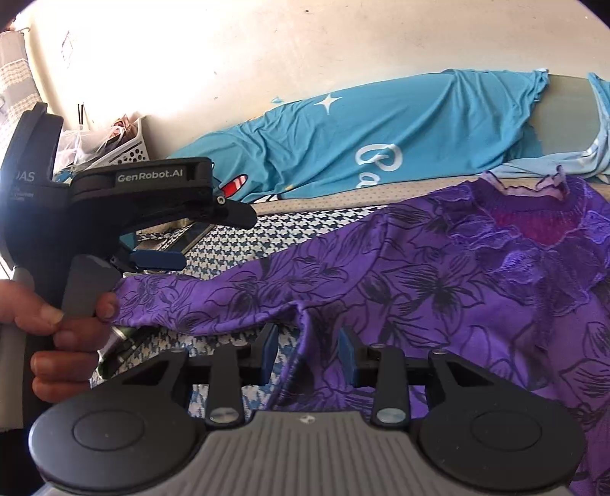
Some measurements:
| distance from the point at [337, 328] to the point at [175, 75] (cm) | 73.8 |
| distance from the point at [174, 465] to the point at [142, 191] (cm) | 12.3 |
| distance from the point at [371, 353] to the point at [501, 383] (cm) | 4.7 |
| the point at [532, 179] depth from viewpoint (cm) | 28.3 |
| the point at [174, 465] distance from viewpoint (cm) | 3.8 |
